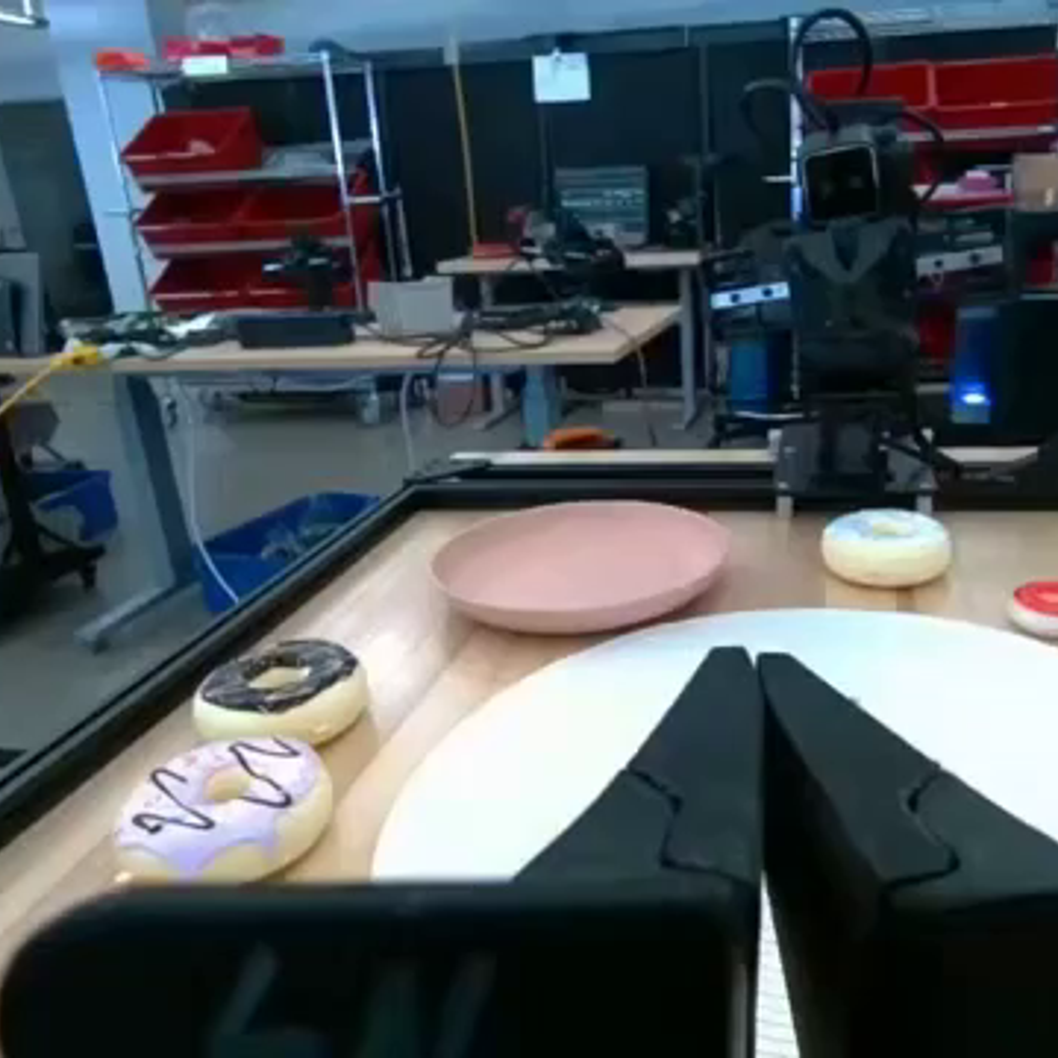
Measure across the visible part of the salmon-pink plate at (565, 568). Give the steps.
True span ≈ 18.9 cm
Opposite edges: (433, 575), (724, 560)
Span in the image = √((724 − 433)² + (575 − 560)²) = 291 px
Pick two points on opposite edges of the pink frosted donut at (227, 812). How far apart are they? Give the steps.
True span ≈ 7.9 cm
Opposite edges: (121, 809), (330, 809)
Span in the image = 330 − 121 = 209 px
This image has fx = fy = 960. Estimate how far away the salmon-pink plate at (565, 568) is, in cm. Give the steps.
Distance from the camera = focal length × true span ÷ span in the image = 960 × 18.9 ÷ 291 = 62.4 cm
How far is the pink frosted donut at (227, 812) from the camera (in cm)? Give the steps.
Distance from the camera = focal length × true span ÷ span in the image = 960 × 7.9 ÷ 209 = 36.3 cm
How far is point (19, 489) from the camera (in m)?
2.736
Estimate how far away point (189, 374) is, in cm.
217.2
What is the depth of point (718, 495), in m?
0.768
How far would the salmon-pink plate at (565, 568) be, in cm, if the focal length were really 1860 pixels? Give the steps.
Distance from the camera = focal length × true span ÷ span in the image = 1860 × 18.9 ÷ 291 = 120.8 cm
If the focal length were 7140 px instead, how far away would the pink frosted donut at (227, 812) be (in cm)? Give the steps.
Distance from the camera = focal length × true span ÷ span in the image = 7140 × 7.9 ÷ 209 = 269.9 cm
